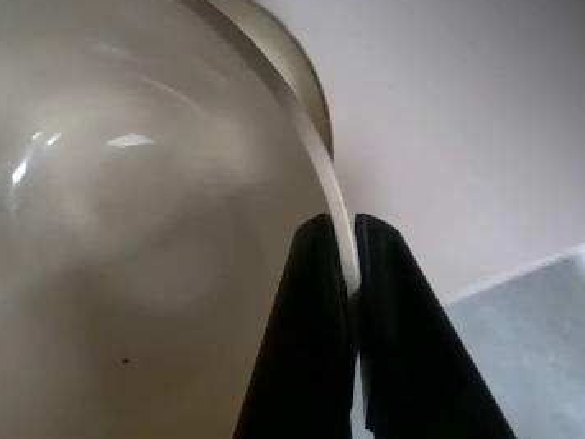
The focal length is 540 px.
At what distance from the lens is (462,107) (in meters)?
0.21

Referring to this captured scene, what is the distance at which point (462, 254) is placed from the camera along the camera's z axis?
0.21m

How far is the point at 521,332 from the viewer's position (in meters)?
0.58

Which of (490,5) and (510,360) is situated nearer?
(490,5)

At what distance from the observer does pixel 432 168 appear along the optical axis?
214mm

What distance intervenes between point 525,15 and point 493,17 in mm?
11

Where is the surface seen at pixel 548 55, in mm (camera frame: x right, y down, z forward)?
(96, -62, 202)

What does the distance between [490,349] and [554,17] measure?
18.08 inches

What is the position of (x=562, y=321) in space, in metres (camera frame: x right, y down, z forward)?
(0.292, 0.110, 0.568)

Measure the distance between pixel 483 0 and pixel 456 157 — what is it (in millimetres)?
60

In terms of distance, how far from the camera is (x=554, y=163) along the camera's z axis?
0.20m

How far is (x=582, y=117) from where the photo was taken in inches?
7.90

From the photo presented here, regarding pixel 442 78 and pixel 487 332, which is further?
pixel 487 332

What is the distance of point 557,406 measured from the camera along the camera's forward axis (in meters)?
0.56

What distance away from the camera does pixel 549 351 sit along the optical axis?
56.8 centimetres

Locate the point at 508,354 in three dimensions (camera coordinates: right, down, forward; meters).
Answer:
(0.238, 0.149, 0.579)

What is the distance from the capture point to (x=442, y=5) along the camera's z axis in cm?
21.1

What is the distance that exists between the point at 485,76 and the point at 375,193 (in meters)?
0.06

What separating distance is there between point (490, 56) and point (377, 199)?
0.07m

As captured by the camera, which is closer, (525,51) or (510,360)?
(525,51)
